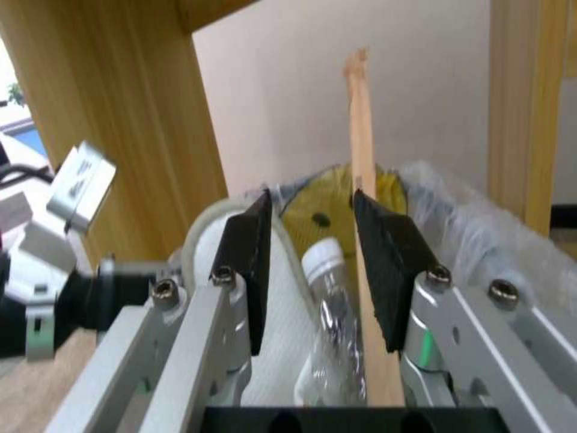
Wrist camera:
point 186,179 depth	27.4 inches
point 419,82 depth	30.4 inches
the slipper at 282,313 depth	6.7 inches
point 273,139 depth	40.5 inches
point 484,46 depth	26.9 inches
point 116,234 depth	21.5 inches
